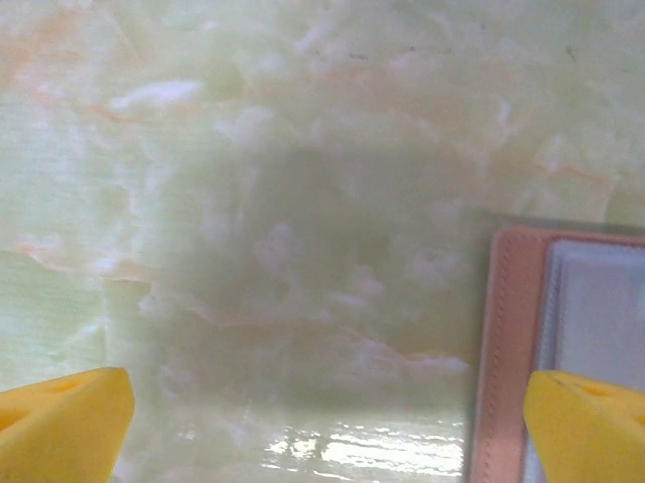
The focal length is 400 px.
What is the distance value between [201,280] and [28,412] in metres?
0.061

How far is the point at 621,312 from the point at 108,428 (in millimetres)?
143

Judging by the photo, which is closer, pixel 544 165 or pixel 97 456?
pixel 97 456

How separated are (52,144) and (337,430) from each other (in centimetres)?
13.0

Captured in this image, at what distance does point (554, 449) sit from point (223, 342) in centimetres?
9.2

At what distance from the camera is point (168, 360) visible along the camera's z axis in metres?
0.125

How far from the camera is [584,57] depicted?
0.125 m

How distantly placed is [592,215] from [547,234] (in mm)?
15

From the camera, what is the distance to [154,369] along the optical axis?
0.412ft

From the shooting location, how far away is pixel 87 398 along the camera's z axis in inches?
3.05

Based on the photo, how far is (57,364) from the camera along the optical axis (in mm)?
126

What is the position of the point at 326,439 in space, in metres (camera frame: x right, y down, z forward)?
(0.001, 0.062, 0.124)

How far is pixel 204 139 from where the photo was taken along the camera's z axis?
127 millimetres

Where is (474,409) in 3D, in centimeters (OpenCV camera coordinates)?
(4.8, 5.3, 12.3)

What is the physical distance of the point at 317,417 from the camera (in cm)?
12.4

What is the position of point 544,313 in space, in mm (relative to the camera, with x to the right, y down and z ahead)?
(70, 23, 123)

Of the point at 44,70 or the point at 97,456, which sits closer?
the point at 97,456

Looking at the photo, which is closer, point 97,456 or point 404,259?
point 97,456

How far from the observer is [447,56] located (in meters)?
0.126

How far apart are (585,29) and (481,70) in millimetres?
36

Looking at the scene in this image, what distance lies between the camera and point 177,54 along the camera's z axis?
12.7 cm
